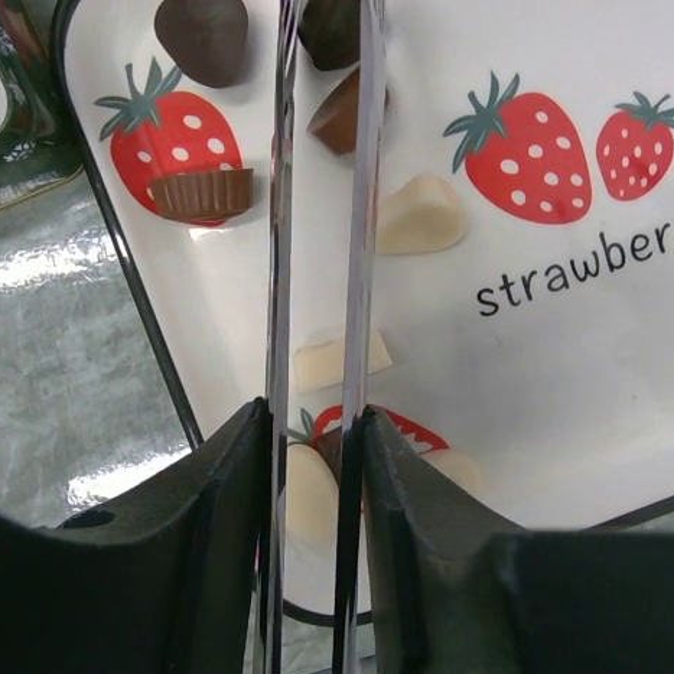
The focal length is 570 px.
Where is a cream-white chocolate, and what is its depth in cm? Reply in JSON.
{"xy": [422, 217], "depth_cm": 19.9}
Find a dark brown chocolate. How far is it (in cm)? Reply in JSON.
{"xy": [329, 28], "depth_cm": 19.5}
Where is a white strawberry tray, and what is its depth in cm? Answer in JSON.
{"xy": [586, 347], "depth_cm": 23.1}
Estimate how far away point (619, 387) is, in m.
0.233
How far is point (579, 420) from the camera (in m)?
0.233
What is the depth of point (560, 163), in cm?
22.3
